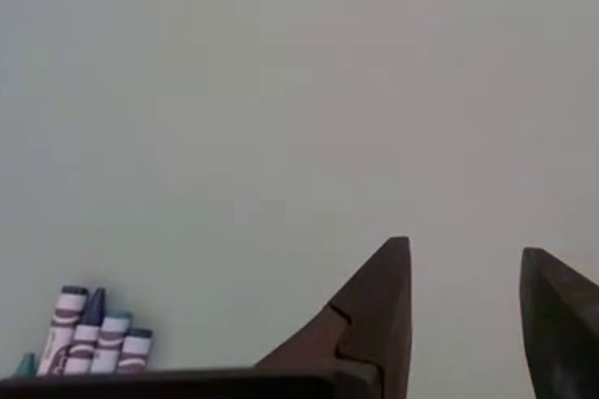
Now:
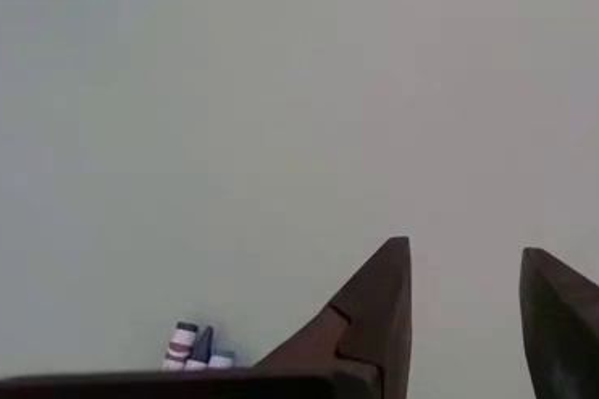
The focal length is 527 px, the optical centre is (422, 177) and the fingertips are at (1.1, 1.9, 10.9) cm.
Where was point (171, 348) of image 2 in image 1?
[57, 314]
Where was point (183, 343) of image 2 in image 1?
[71, 308]
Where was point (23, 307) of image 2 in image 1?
out of view
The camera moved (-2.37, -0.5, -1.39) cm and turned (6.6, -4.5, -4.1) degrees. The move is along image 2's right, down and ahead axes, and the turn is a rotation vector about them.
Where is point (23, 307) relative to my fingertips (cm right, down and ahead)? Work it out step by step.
In image 1: out of view, so can't triangulate
Depth ≈ 20.1 cm
Right of the camera ≈ -15.5 cm
Down from the camera ≈ 5.0 cm
Offset = (right, down, depth) - fingertips = (-15.5, 5.0, 20.1) - (1.1, 1.9, 10.9) = (-16.6, 3.1, 9.2) cm
If I closed now, would that point be between the fingertips? no
